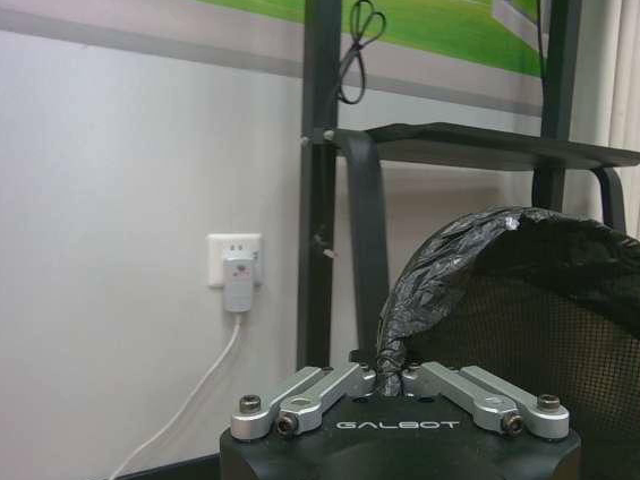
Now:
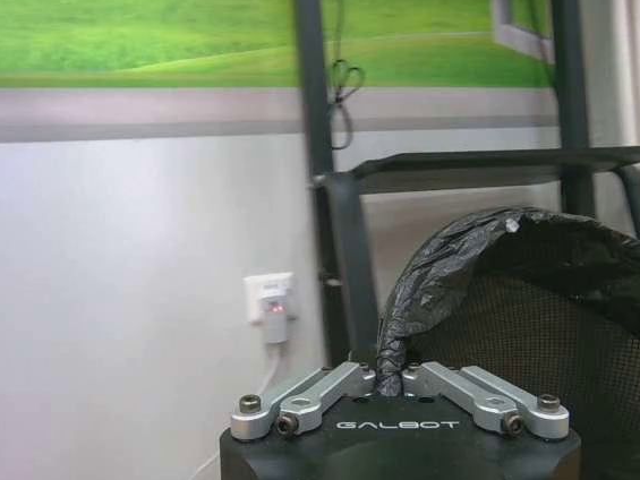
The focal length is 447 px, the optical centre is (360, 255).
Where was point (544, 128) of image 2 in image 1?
[522, 116]
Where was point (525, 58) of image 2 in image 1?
[516, 40]
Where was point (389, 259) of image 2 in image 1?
hidden
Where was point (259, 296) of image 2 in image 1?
[223, 257]
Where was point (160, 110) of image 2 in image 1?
[121, 14]
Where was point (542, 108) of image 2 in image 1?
[523, 95]
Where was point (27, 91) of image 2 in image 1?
out of view
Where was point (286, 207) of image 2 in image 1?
[262, 159]
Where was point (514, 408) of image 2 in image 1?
moved
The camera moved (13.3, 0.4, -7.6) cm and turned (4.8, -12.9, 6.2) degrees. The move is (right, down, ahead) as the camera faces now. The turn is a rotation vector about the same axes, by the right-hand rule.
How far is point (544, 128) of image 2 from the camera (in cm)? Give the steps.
In image 1: (522, 116)
Lens distortion: small
Without the rotation = (522, 116) rotated by (-4.8, 12.9, -6.2) degrees = (626, 119)
Shift in x = 626 - 544 = 82 px
Pixels from centre = 626 - 360 = 266 px
Depth = (focal length * move right - pixels from centre * move ahead) / shift = (447 * 13.3 - 266 * (-7.6)) / 82 = (5945.1 - (-2021.6)) / 82 = 7966.7 / 82 = 97.2 cm
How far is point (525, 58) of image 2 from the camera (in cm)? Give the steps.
In image 1: (516, 40)
Lens distortion: small
Without the rotation = (516, 40) rotated by (-4.8, 12.9, -6.2) degrees = (606, 43)
Shift in x = 606 - 525 = 81 px
Pixels from centre = 606 - 360 = 246 px
Depth = (focal length * move right - pixels from centre * move ahead) / shift = (447 * 13.3 - 246 * (-7.6)) / 81 = (5945.1 - (-1869.6)) / 81 = 7814.7 / 81 = 96.5 cm
